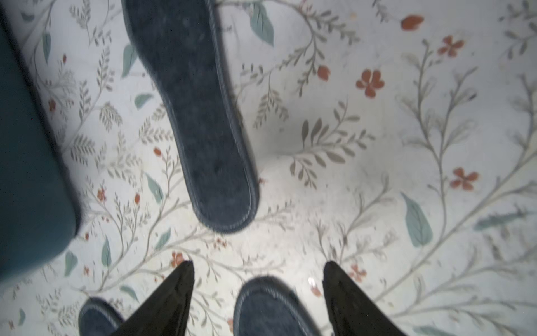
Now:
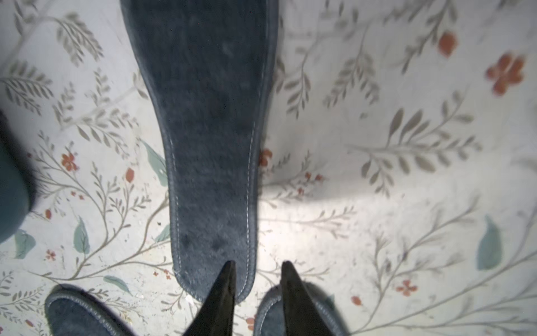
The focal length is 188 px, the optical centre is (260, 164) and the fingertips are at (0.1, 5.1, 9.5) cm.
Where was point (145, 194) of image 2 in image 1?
[146, 212]
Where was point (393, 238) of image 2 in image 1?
[330, 225]
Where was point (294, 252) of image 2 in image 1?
[255, 247]
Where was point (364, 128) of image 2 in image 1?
[284, 138]
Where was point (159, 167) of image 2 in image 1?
[155, 189]
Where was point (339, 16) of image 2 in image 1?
[251, 72]
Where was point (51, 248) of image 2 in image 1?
[87, 264]
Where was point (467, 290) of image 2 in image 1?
[413, 269]
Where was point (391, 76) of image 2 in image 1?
[293, 100]
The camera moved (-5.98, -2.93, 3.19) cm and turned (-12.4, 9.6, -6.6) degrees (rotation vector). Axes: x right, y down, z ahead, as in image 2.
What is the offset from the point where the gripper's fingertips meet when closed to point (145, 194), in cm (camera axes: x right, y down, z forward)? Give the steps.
In image 1: (146, 212)
Lens distortion: small
With the camera's turn undone = (146, 212) rotated by (12.4, -9.6, 6.6) degrees = (98, 157)
Disparity in x = 98 − 145 = -47 px
Pixels from centre = 98 − 260 = -162 px
Depth = (focal length × move right − pixels from centre × move ahead) / disparity = (188 × (-5.98) − (-162) × 3.19) / (-47) = (-1124.24 − (-516.78)) / (-47) = -607.46 / (-47) = 12.9 cm
Right of the camera = (x − centre x) × depth / focal length = (145 − 260) × 12.9 / 188 = -7.9 cm
Down from the camera = (y − centre y) × depth / focal length = (194 − 164) × 12.9 / 188 = 2.1 cm
Offset = (right, down, depth) − fingertips = (-7.9, 2.1, 12.9) − (0.1, 5.1, 9.5) = (-8.0, -3.0, 3.4) cm
Between the fingers? no
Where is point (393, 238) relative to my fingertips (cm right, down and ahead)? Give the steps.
In image 1: (330, 225)
Lens distortion: small
With the camera's turn undone = (330, 225) rotated by (12.4, -9.6, 6.6) degrees = (289, 186)
Disparity in x = 289 − 393 = -104 px
Pixels from centre = 289 − 260 = 29 px
Depth = (focal length × move right − pixels from centre × move ahead) / disparity = (188 × (-5.98) − 29 × 3.19) / (-104) = (-1124.24 − 92.51) / (-104) = -1216.75 / (-104) = 11.7 cm
Right of the camera ≈ 8.3 cm
Down from the camera ≈ 4.3 cm
Offset = (right, down, depth) − fingertips = (8.3, 4.3, 11.7) − (0.1, 5.1, 9.5) = (8.2, -0.8, 2.2) cm
Between the fingers? no
